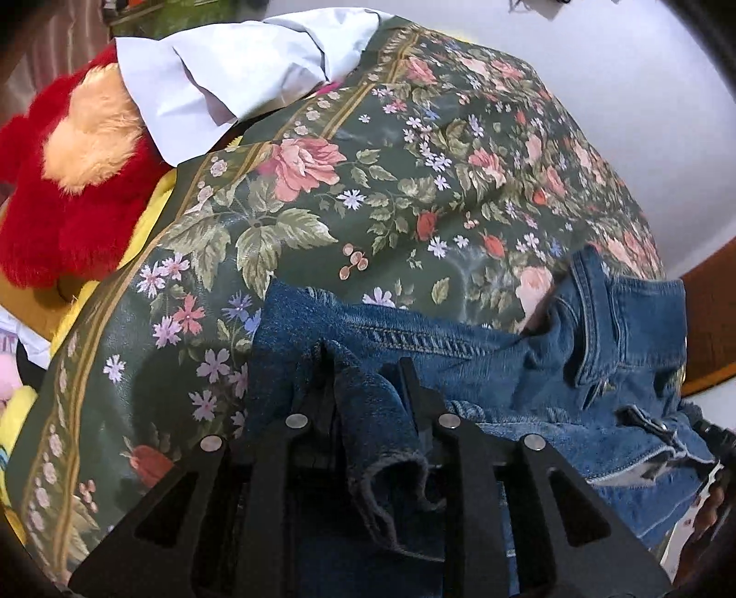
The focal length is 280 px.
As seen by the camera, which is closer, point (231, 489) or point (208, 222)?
point (231, 489)

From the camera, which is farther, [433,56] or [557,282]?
[433,56]

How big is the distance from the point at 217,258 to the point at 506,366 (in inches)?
6.37

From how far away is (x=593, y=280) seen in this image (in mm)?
156

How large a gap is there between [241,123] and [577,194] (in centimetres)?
46.6

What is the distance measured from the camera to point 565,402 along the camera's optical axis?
0.151 metres

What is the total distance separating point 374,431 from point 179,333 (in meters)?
0.085

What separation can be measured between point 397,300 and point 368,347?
41mm

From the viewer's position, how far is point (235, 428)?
9.8 centimetres

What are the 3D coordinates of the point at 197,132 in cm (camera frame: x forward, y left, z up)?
(16.7, 13.8, 13.1)

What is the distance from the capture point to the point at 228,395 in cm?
10.2

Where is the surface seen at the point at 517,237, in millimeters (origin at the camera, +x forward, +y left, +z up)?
(203, -120, 47)

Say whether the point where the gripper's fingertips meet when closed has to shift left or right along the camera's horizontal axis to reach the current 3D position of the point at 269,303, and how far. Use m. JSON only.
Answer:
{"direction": "left", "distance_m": 0.043}

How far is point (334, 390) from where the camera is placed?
0.092 metres

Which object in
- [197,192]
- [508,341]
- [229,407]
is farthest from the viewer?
[508,341]

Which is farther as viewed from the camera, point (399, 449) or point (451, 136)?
point (451, 136)

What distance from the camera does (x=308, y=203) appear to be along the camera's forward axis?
135 millimetres

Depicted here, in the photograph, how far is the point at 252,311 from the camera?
4.55 inches

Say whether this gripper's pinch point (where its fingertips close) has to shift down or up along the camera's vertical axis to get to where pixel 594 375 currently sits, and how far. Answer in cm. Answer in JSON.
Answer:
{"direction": "down", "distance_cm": 2.2}

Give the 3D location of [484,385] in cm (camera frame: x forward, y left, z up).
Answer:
(14.3, -6.4, -5.0)

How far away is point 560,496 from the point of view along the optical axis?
0.150 ft

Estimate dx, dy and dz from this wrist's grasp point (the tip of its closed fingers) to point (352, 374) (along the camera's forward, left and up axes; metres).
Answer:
(-0.034, 0.006, 0.007)

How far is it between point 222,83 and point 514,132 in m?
0.339

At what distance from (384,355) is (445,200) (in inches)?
4.37

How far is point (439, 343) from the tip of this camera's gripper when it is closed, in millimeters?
44

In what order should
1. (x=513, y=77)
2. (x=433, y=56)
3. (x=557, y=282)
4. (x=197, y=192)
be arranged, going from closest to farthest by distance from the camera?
(x=197, y=192) < (x=557, y=282) < (x=433, y=56) < (x=513, y=77)

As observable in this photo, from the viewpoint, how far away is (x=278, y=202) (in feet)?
0.424
